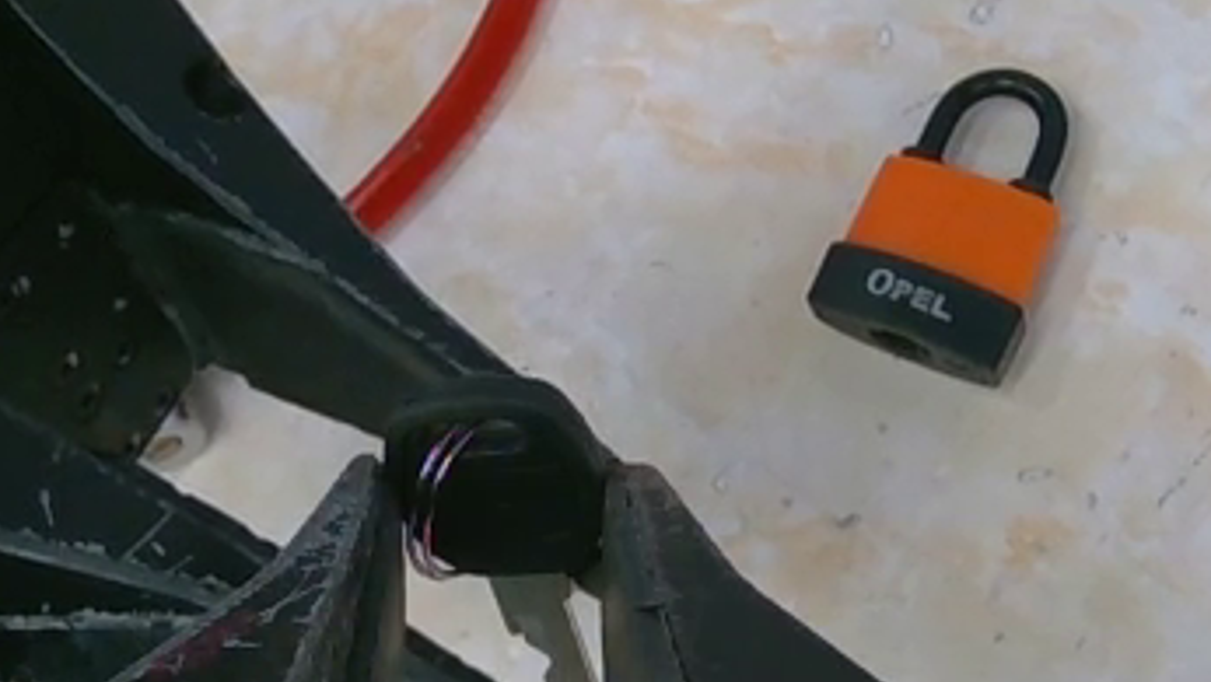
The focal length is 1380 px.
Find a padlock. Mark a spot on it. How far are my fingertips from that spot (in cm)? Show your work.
Where the fingertips would meet: pixel (521, 488), depth ≈ 14.9 cm
Padlock: pixel (932, 271), depth ≈ 30.1 cm
Forward = object depth - fingertip depth = 30.1 - 14.9 = 15.2 cm
Right of the fingertips ≈ 8.6 cm
Down from the fingertips ≈ -2.7 cm
Straight-line distance = √(forward² + right² + down²) = √(15.2² + 8.6² + (-2.7)²) = 17.7 cm
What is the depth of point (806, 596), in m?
0.32
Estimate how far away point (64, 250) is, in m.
0.20
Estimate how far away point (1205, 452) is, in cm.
29.2
